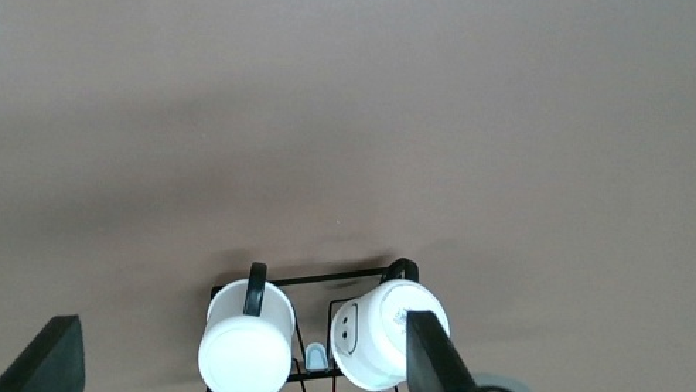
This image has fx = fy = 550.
The Euclidean distance from the gripper fingertips to the cup @ (245, 346) is 0.376 metres.
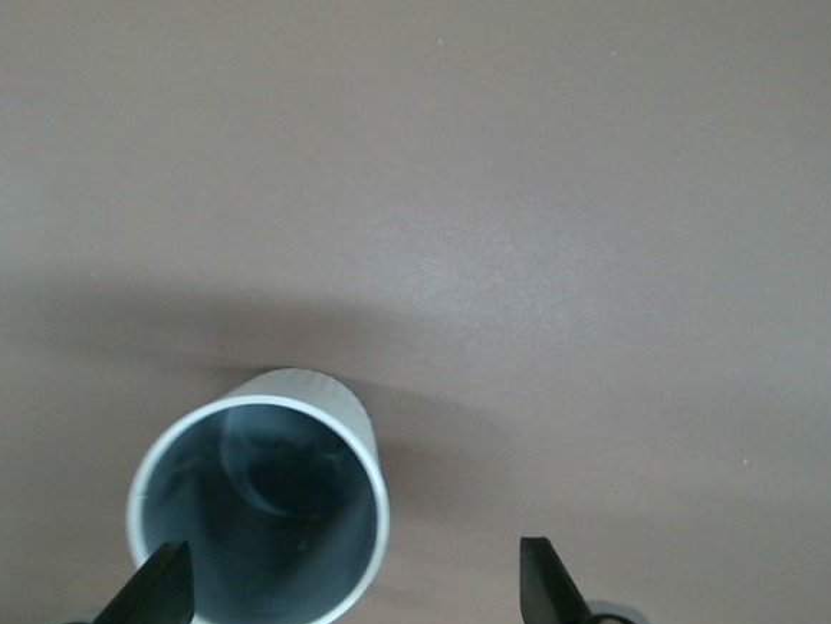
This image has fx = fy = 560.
The Euclidean distance from the gripper fingertips to the cup @ (266, 478) is 0.112 metres.
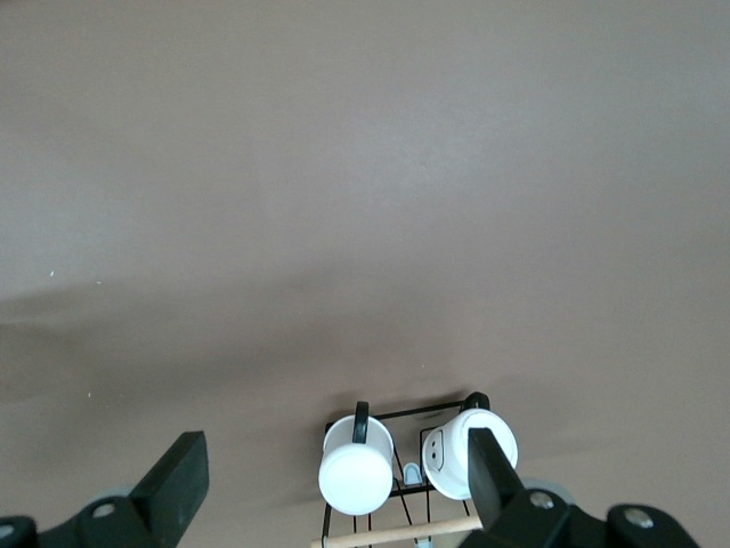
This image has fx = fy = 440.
The Euclidean distance from the gripper fingertips to the cup @ (356, 468) is 0.391 metres.
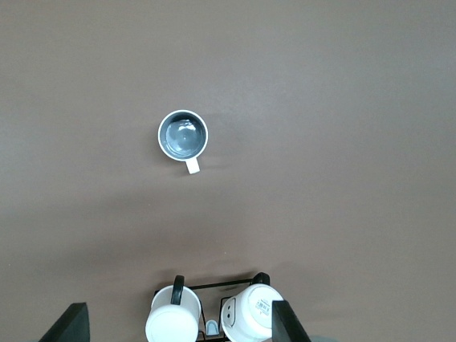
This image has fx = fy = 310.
The Euclidean distance from the gripper fingertips to the cup @ (173, 320) is 0.381 metres.
